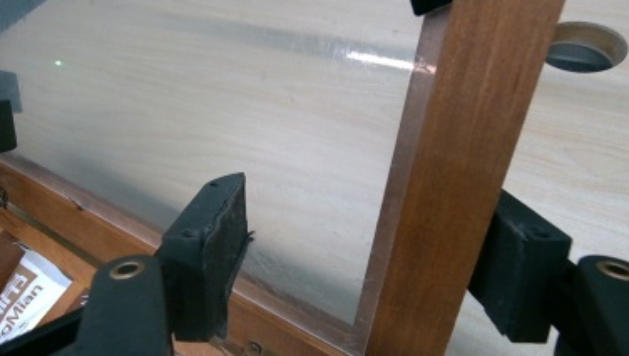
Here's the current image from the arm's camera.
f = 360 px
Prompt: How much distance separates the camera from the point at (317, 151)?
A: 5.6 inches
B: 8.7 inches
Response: B

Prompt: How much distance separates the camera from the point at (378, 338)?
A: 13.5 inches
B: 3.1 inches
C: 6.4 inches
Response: B

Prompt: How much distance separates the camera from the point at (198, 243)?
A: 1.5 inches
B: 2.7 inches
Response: B

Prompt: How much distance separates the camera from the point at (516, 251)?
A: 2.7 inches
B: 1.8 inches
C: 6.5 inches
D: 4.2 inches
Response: A

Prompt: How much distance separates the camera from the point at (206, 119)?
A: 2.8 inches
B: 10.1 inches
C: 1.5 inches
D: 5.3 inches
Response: B

